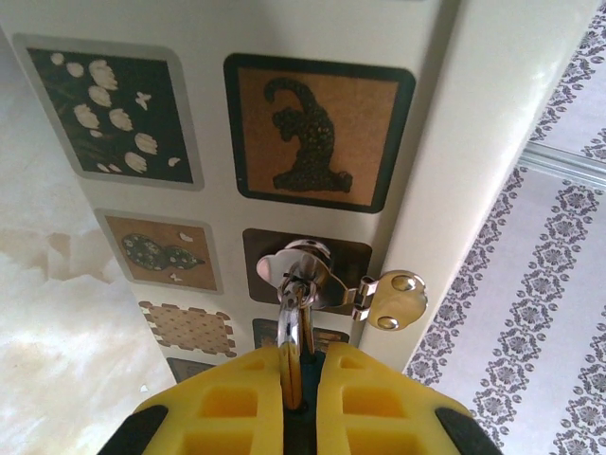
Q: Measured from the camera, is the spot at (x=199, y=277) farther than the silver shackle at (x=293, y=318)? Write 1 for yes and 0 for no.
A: 1
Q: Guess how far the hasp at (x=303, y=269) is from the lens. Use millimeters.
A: approx. 82mm
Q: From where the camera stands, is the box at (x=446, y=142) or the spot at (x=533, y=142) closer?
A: the box at (x=446, y=142)
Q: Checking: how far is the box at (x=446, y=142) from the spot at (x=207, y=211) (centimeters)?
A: approx. 5cm
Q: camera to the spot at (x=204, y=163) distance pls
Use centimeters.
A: approx. 7cm
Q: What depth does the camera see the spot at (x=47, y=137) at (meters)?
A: approx. 0.13m
